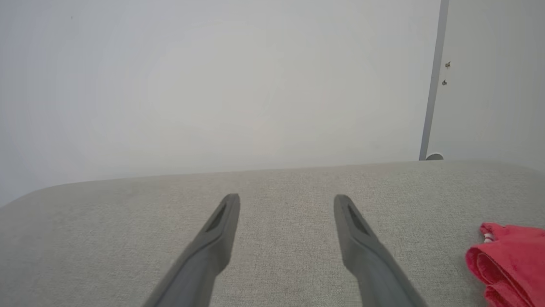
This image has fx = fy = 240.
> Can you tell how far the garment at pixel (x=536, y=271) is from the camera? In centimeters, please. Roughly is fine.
16 cm, roughly.
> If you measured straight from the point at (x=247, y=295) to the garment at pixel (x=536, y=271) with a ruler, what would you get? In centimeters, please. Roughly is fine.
Roughly 23 cm.
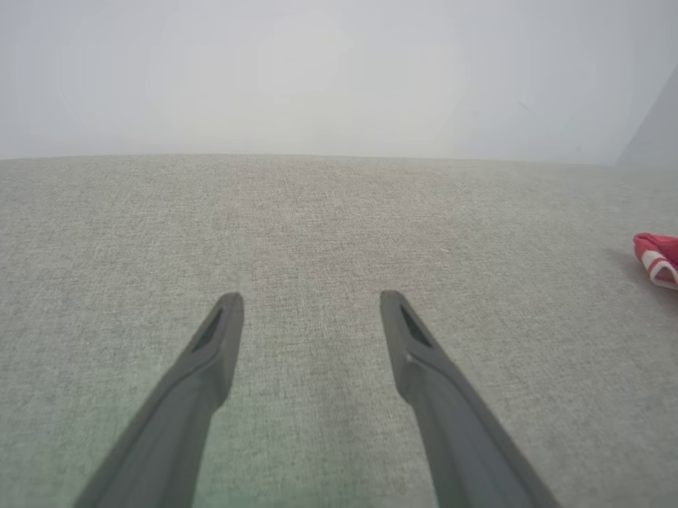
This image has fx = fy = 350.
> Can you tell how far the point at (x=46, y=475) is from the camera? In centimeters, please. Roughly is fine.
11 cm, roughly.
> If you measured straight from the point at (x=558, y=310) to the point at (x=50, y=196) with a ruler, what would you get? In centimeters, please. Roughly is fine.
Roughly 34 cm.
